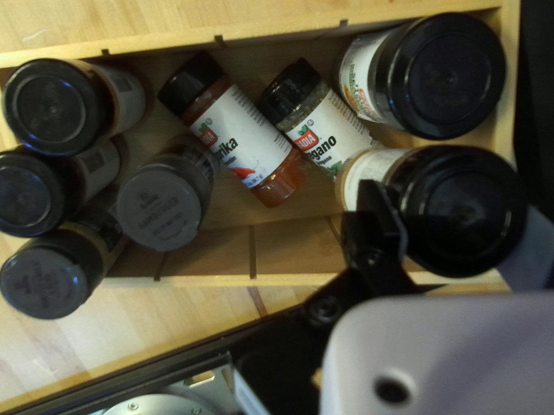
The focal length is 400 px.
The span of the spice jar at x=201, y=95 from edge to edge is 1.6 in.
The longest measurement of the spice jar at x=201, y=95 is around 4.2 in.
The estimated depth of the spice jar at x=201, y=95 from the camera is 9.9 in.
